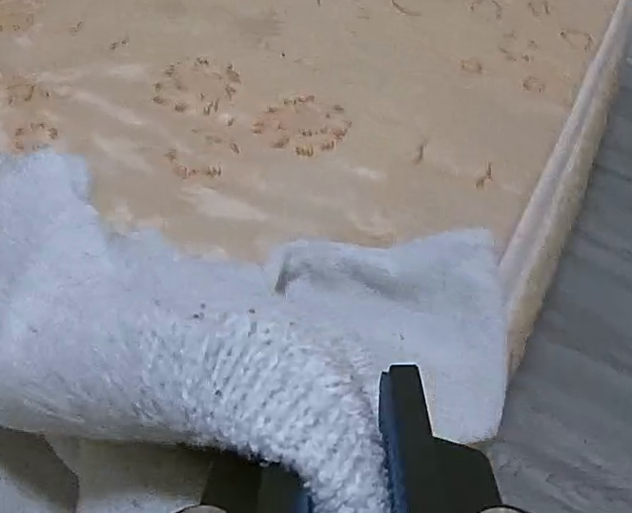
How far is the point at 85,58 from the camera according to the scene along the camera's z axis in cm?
53.9

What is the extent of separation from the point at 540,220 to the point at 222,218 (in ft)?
0.67

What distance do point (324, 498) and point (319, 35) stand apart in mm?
528

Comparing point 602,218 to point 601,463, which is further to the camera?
point 602,218

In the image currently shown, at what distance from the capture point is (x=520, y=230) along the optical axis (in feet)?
1.41

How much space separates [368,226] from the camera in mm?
439

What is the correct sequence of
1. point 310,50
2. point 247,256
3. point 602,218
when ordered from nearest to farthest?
point 247,256
point 310,50
point 602,218

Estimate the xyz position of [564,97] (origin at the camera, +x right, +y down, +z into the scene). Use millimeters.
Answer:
(196, -124, 527)

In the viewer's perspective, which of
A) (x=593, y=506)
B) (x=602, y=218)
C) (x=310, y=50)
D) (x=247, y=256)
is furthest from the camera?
(x=602, y=218)

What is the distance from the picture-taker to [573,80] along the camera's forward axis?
542mm

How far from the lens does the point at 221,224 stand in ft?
1.43

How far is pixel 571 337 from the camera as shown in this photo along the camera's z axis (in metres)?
0.89

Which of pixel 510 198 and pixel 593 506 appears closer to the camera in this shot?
pixel 510 198

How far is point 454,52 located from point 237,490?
1.741 feet

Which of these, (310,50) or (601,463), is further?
(601,463)

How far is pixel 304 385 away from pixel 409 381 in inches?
0.67

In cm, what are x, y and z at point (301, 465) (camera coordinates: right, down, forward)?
(-0.2, 2.4, 8.1)

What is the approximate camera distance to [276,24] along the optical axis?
57.5cm

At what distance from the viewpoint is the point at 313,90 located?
522 millimetres

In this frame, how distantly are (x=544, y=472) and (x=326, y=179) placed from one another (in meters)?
0.51

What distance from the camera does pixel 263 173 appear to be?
46.6 cm

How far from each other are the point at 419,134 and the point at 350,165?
6.0cm

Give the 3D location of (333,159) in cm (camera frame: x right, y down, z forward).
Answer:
(1.1, -6.5, 47.5)
